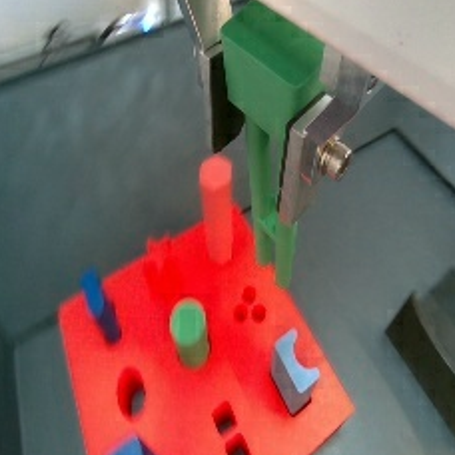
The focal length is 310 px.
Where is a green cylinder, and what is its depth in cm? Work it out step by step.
Location: (190, 334)
Endpoints: (173, 335), (206, 332)
Apparent size = √((206 - 173)² + (335 - 332)²) = 33 px
Physical size ≈ 3.0 cm
Depth = focal length · physical size / apparent size = 310 · 3.0 / 33 = 28.2 cm
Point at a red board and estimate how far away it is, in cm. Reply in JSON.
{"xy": [190, 404], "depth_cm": 30.1}
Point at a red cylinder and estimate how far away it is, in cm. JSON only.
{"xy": [218, 206], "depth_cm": 31.1}
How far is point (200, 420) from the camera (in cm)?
29.4
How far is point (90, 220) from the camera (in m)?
0.395
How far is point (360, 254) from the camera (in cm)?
43.9
